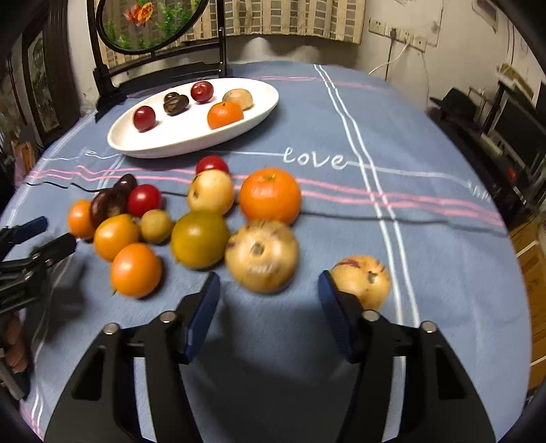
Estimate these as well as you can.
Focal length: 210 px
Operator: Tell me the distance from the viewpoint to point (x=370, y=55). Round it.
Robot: about 0.70 meters
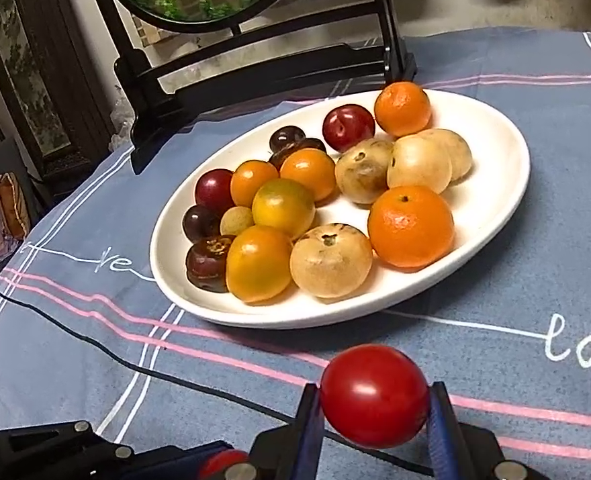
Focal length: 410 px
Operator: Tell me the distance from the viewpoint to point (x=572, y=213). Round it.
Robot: about 0.19 meters
